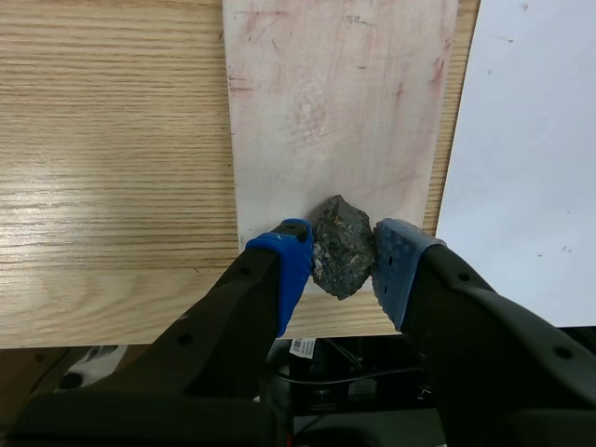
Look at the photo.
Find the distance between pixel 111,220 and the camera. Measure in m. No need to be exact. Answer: 0.12 m
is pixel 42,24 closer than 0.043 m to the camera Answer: No
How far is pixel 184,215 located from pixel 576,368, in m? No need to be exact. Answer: 0.11 m
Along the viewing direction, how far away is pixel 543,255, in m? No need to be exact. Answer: 0.15 m
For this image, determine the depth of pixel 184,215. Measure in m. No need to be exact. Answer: 0.12 m
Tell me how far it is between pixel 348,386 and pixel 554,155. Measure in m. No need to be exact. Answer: 0.32 m
